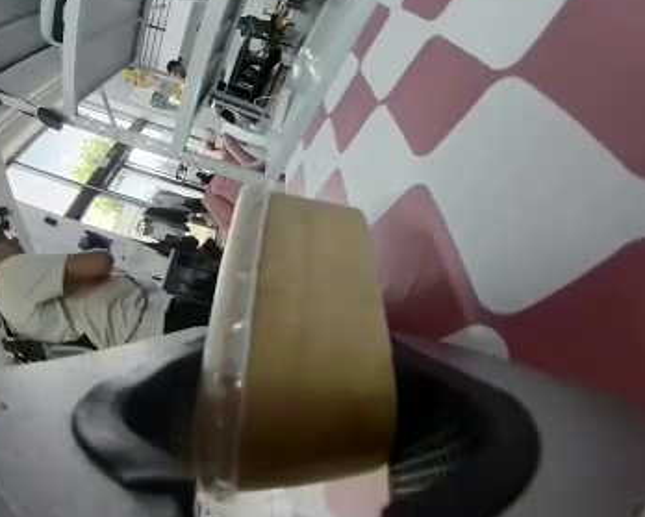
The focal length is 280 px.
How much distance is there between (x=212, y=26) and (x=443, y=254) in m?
0.85

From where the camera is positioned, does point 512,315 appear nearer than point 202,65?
Yes

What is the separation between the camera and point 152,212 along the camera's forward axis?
14.464 ft

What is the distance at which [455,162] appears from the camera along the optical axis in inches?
5.69

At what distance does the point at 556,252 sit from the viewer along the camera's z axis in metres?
0.09

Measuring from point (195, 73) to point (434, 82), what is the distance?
2.702ft

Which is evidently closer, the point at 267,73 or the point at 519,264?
the point at 519,264

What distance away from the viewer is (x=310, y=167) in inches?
13.63

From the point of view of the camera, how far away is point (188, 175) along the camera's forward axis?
550.7cm

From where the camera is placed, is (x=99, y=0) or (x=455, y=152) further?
(x=99, y=0)

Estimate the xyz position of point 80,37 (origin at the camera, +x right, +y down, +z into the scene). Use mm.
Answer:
(-779, -662, 521)

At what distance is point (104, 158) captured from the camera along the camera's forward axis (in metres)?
4.82

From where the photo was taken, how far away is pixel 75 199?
13.462 feet

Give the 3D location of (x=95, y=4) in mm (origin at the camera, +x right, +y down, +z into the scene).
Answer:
(-755, -796, 502)

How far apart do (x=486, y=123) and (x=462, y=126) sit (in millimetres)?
17

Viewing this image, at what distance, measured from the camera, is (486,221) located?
0.12 meters

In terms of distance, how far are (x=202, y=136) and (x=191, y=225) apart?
2651 mm
